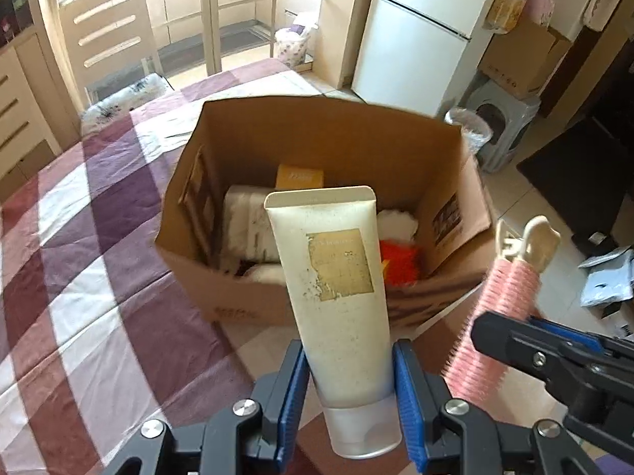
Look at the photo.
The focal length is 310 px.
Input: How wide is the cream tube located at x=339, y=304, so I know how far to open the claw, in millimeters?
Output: 33 mm.
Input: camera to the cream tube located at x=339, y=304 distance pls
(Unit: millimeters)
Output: 108 mm.
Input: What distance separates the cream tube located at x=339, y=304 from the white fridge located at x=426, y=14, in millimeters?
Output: 1444 mm.
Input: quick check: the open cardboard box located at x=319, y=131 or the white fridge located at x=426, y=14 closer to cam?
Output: The open cardboard box.
